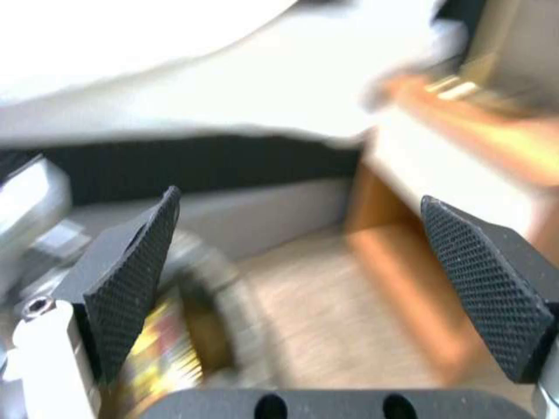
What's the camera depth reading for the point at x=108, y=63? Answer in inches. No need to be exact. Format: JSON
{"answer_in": 17}

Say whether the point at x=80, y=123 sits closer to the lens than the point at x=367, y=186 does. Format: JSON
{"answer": true}

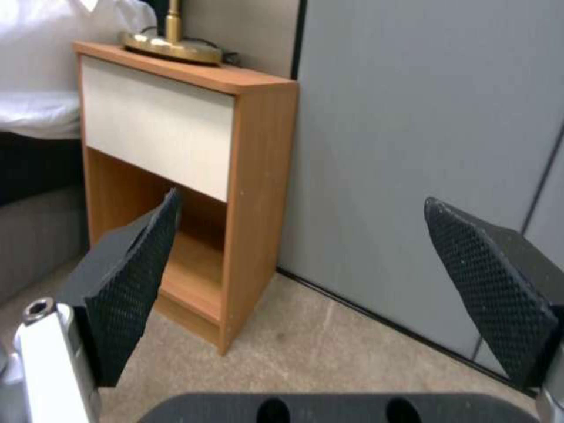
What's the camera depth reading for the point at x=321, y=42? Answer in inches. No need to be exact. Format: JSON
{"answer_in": 27}

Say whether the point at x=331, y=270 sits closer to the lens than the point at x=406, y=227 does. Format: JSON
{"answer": false}

